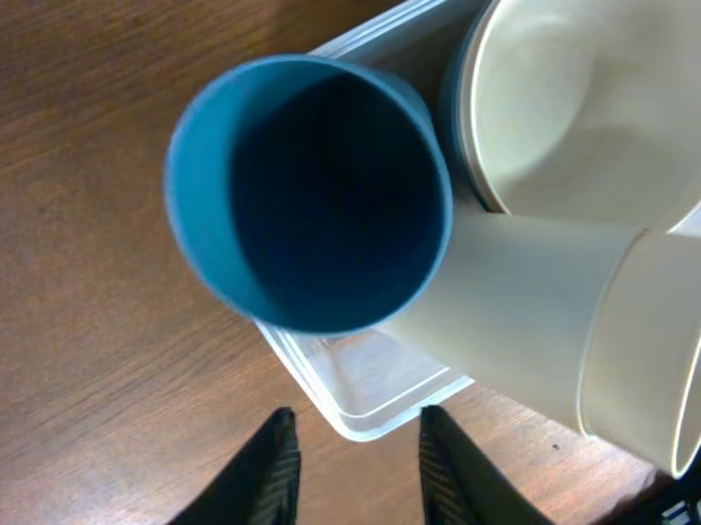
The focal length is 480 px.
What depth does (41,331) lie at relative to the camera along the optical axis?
303 mm

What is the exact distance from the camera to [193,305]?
0.319 metres

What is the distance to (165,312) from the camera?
31.6cm

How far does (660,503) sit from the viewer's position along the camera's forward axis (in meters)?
0.433

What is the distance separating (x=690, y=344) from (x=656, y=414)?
0.083 ft

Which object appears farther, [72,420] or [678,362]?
[72,420]

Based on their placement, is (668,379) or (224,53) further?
(224,53)

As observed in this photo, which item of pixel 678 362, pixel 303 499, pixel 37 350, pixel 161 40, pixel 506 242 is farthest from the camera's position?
pixel 303 499

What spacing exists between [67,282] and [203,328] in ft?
0.287

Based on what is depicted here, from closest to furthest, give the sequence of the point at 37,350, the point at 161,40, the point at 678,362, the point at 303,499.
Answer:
the point at 678,362 < the point at 161,40 < the point at 37,350 < the point at 303,499

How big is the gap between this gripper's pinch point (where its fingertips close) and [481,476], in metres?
0.035

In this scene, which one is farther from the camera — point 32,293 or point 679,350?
point 32,293

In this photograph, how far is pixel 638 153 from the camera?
1.009ft

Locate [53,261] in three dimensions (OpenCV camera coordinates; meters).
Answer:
(-0.184, 0.000, 0.296)

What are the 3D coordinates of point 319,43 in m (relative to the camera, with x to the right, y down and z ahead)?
(-0.020, -0.139, 0.300)

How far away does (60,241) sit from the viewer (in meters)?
0.295

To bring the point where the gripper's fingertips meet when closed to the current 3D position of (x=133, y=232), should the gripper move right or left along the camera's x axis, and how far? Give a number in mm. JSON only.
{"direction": "left", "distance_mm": 138}

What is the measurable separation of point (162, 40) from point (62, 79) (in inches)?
2.43

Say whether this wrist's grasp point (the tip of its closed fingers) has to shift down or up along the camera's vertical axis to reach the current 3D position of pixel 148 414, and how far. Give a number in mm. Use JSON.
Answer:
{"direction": "down", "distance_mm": 71}

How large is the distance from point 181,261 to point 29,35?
15.2cm

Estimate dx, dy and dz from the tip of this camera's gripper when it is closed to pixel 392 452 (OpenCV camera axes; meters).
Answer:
(0.031, 0.116, 0.277)

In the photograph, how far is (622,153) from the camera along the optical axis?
0.315m

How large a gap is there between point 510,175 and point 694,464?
35.9 cm

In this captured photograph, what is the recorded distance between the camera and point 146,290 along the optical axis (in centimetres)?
31.1

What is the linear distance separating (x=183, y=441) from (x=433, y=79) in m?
0.304

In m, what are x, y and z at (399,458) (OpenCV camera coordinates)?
(0.039, 0.156, 0.375)

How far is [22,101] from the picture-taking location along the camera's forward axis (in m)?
0.276
